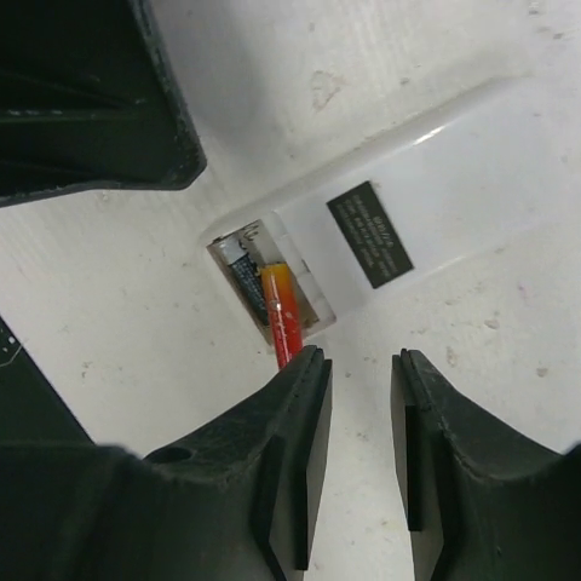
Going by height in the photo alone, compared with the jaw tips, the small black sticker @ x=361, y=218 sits higher.
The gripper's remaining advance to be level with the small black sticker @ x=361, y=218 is 6 cm.
